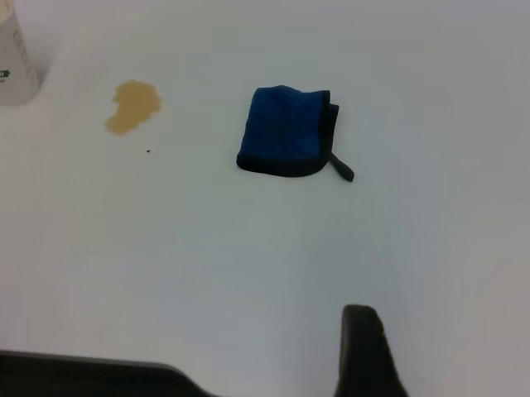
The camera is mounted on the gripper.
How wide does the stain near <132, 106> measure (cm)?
I'd estimate 7.9 centimeters.
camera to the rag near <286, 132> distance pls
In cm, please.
Maybe 58.5 centimeters.
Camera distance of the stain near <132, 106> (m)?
Roughly 0.636 meters.
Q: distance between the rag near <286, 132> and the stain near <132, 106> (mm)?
Somewhere around 201 millimeters.
